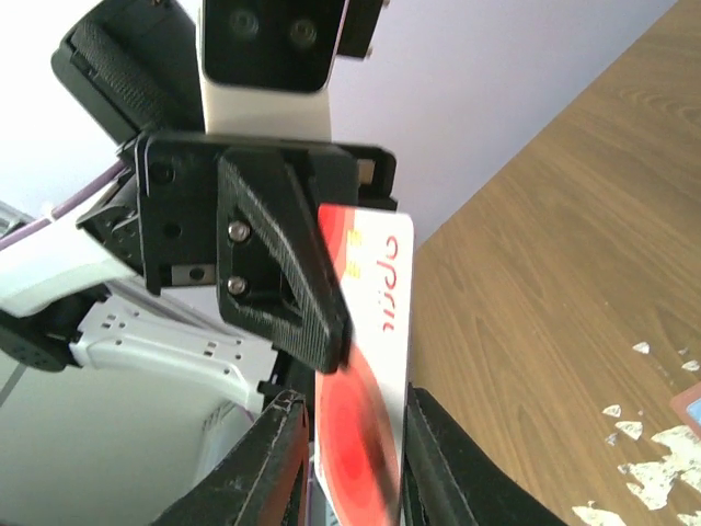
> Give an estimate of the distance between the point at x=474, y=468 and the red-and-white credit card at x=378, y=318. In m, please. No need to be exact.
0.04
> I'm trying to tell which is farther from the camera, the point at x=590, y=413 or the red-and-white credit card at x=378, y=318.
point at x=590, y=413
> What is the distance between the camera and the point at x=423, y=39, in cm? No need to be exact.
55
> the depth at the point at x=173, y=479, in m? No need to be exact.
1.05
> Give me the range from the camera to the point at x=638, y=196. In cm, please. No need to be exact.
39
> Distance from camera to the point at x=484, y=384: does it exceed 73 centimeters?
No.
